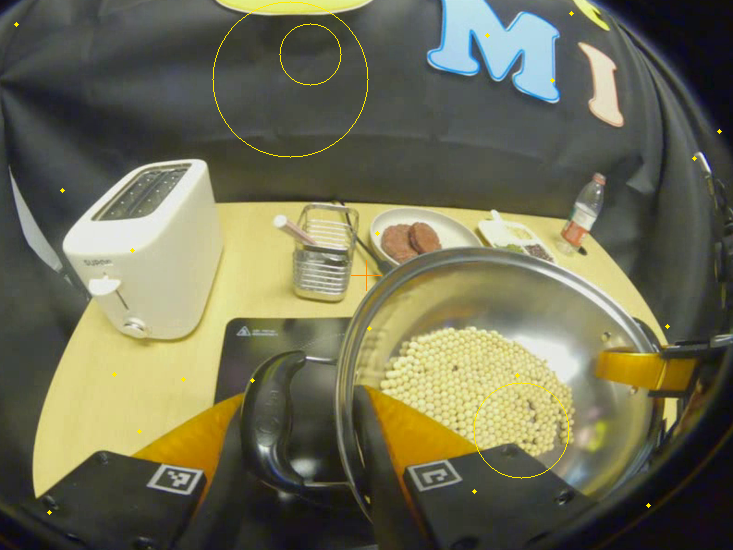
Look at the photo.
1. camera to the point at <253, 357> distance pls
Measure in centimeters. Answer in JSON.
{"answer_cm": 27.7}
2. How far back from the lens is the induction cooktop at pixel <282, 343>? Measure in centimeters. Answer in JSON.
{"answer_cm": 29.7}
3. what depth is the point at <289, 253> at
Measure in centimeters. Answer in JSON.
{"answer_cm": 48.0}
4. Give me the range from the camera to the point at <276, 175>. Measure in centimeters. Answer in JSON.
{"answer_cm": 54.6}
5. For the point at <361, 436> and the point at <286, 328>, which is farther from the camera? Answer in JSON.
{"answer": "point at <286, 328>"}
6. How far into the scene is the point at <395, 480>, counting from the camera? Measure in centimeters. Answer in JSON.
{"answer_cm": 7.2}
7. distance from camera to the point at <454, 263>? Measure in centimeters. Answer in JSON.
{"answer_cm": 23.7}
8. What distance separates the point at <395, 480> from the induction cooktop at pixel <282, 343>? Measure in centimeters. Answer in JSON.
{"answer_cm": 24.7}
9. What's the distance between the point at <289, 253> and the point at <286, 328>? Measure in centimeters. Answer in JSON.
{"answer_cm": 20.3}
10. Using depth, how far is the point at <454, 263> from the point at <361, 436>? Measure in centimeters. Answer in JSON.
{"answer_cm": 17.2}
